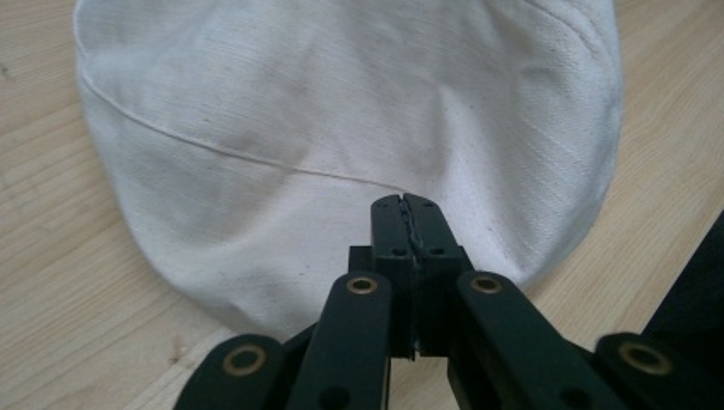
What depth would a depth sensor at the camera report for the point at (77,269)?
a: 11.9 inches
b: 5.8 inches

b

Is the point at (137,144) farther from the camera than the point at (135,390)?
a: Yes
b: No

a

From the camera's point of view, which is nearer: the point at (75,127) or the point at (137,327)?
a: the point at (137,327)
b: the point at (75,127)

a

